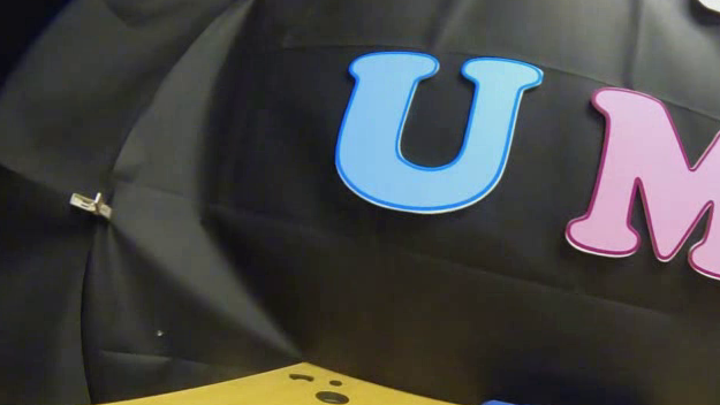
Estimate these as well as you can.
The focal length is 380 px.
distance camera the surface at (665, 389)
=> 411 millimetres
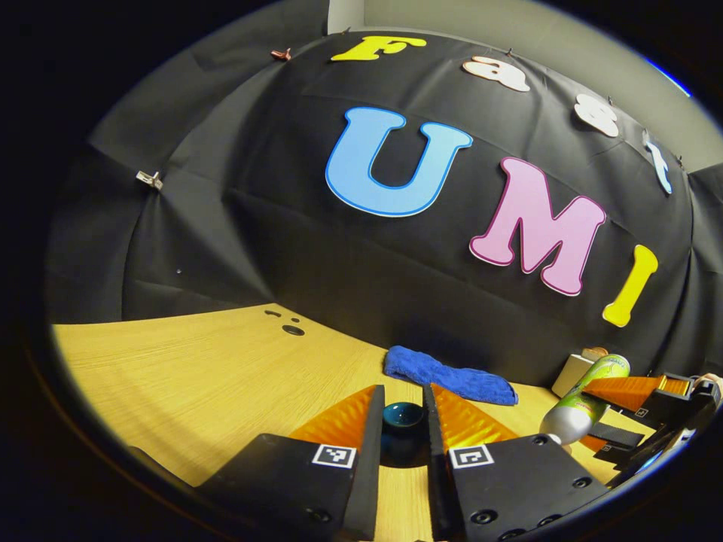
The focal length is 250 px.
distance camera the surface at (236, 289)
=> 729 millimetres
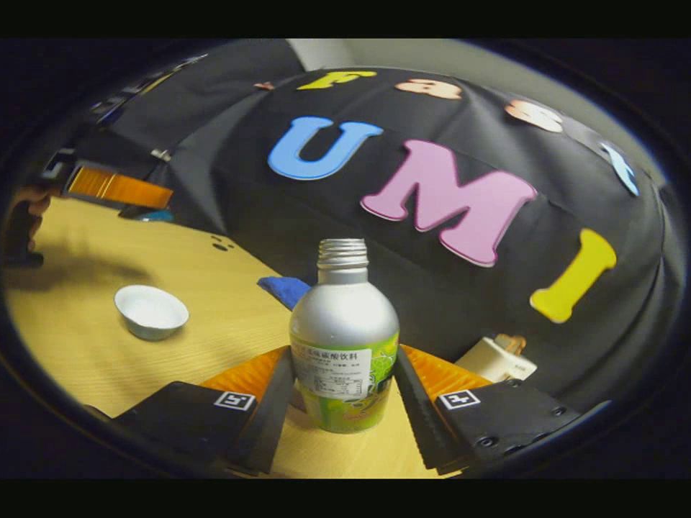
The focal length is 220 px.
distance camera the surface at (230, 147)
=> 534 millimetres
